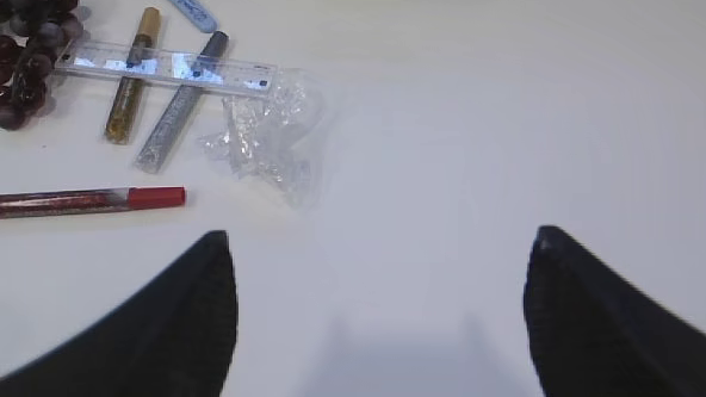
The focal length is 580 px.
1. Determine the axial distance between the fingertips and the gold glitter glue tube @ <125, 105>. Measure in cm.
approx. 29 cm
2. The ruler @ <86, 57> on the left side of the tool?
yes
3. How far must the arm move sideways so the gripper is aligned with the gold glitter glue tube @ <125, 105>, in cm?
17 cm left
4. Along the approach axis only, how far from the fingertips to the ruler, in cm?
approx. 32 cm
